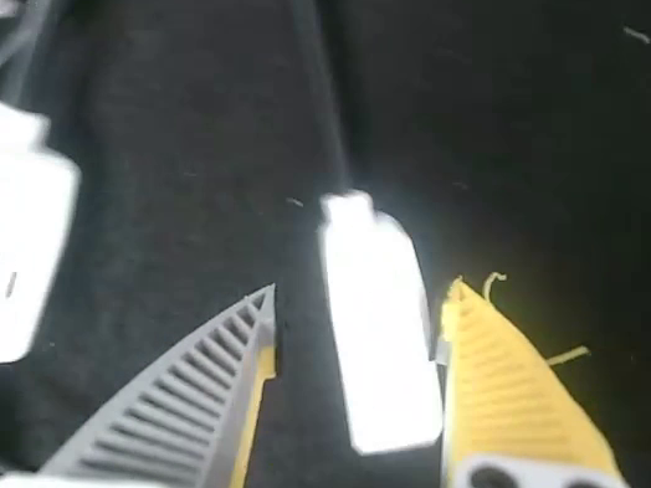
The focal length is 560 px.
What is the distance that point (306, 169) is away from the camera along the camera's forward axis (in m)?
0.140

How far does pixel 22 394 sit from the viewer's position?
0.154m

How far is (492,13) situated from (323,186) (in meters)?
0.058

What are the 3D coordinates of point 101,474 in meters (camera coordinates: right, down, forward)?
(-0.031, 0.031, 0.079)

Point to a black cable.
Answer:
[309, 58]

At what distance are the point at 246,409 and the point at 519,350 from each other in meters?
0.051

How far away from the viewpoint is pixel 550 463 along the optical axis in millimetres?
79

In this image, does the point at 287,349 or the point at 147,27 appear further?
the point at 287,349

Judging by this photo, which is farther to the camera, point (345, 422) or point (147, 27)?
point (345, 422)

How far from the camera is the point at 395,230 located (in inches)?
5.63

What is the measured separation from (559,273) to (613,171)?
29 millimetres

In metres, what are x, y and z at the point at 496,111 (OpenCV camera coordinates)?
(0.042, -0.033, 0.138)

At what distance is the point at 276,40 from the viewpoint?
0.133m

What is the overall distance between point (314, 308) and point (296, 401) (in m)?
0.027

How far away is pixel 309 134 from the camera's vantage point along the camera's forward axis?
0.138 m

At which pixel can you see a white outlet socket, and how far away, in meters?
(5,262), 0.124 meters

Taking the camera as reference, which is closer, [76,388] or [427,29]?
[427,29]

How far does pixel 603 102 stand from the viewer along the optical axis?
0.451 ft

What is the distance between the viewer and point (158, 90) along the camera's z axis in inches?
5.32
